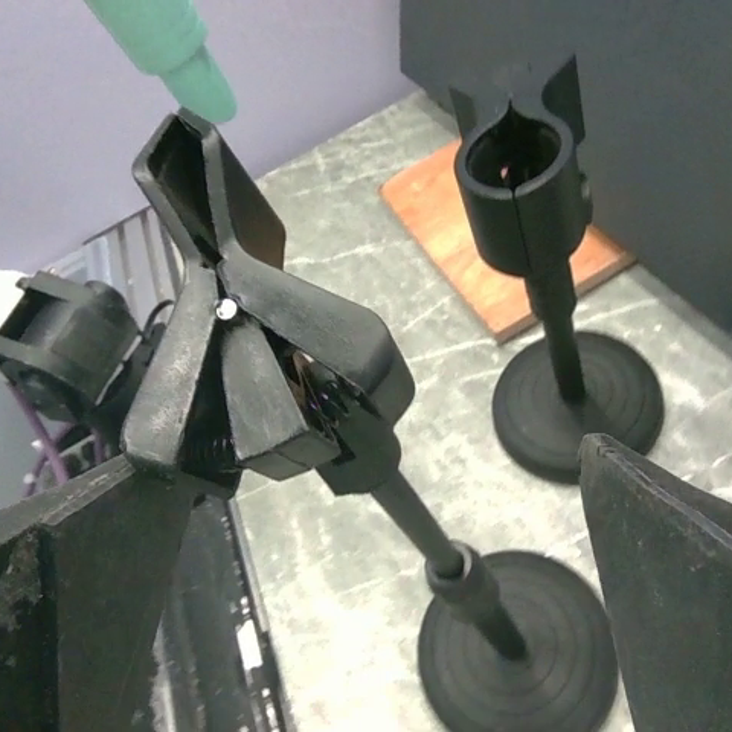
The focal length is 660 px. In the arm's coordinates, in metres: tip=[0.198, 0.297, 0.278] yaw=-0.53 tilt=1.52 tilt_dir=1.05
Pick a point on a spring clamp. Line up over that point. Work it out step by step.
Spring clamp: pixel (247, 357)
Spot straight below the gripper: (384, 445)
Error right in the picture ≈ -0.013 m
Error up in the picture ≈ -0.001 m
Picture right, in the arm's axes = (cos(yaw), sin(yaw)) = (cos(-0.53), sin(-0.53)) = (0.863, -0.506)
Picture up, in the arm's axes = (-sin(yaw), cos(yaw)) = (0.506, 0.863)
Move = error right · picture right + error up · picture up = -0.013 · (0.863, -0.506) + (-0.001) · (0.506, 0.863) = (-0.012, 0.006) m
New position = tip + move = (0.198, 0.297) + (-0.012, 0.006) = (0.186, 0.303) m
Distance to move = √((-0.012)² + 0.006²) = 0.013 m
Lined up to begin with (within 0.02 m)? 0.013 < 0.02, so yes
